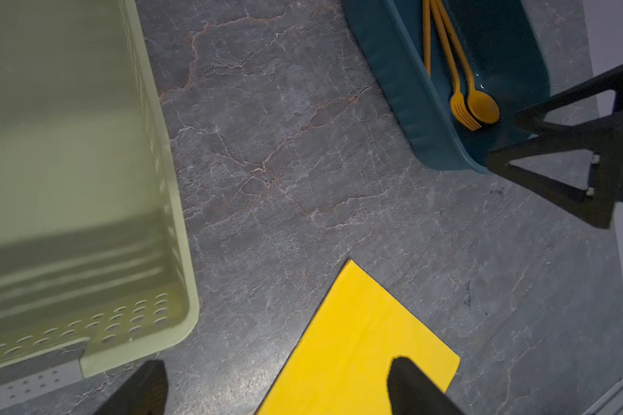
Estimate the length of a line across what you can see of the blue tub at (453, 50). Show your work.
True size ≈ 17.4 cm
Endpoints: (381, 87), (525, 14)
Size in the image = √((525 - 381)² + (87 - 14)²) = 161 px
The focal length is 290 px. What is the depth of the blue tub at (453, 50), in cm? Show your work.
Distance = focal length · true size / size in the image = 290 · 17.4 / 161 = 31.3 cm
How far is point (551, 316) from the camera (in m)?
0.422
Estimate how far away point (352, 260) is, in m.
0.305
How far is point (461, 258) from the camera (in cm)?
36.1
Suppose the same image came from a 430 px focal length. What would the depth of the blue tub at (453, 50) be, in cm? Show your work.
Distance = focal length · true size / size in the image = 430 · 17.4 / 161 = 46.5 cm
